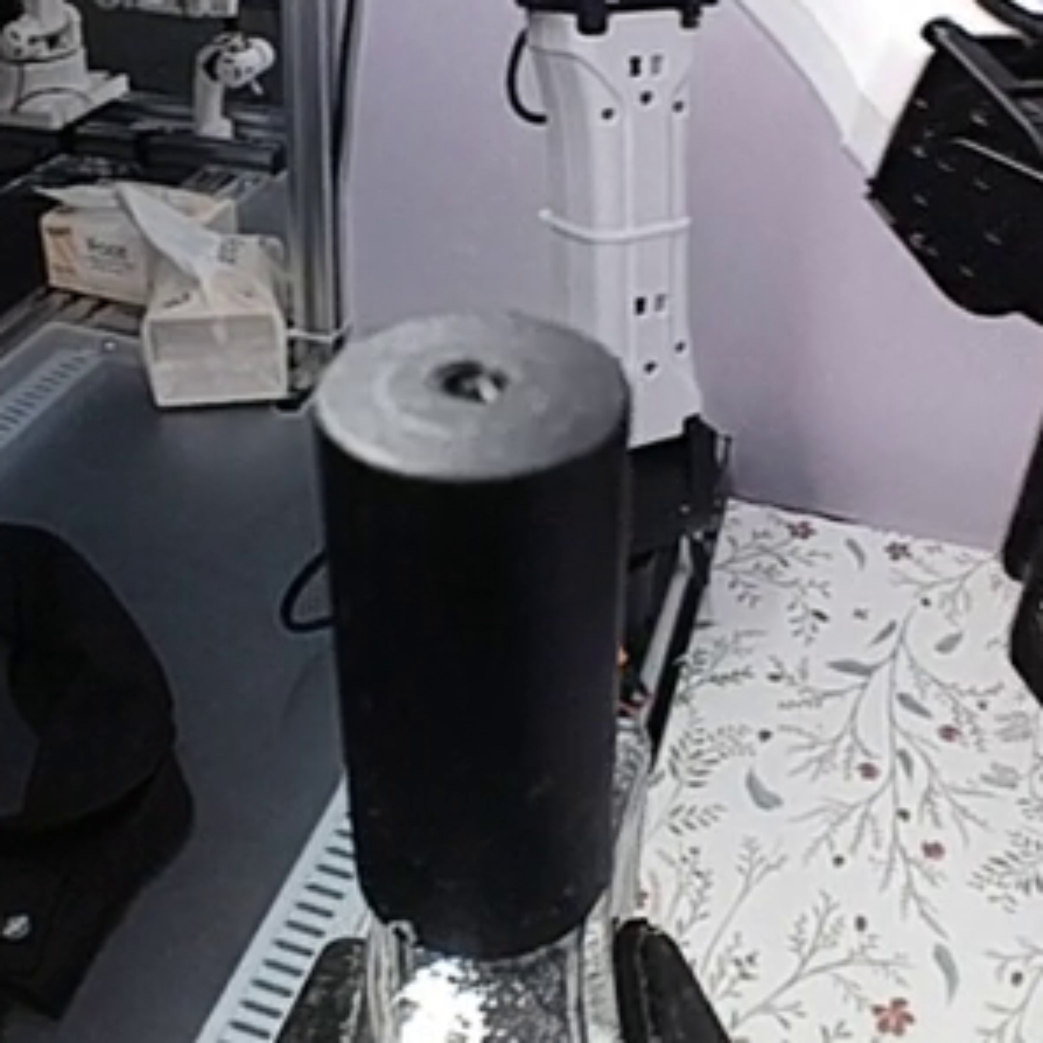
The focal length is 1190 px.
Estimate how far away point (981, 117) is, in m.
0.270
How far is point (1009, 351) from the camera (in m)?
0.679
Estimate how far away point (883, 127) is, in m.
0.303
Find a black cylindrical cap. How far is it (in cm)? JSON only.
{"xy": [467, 428], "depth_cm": 4.9}
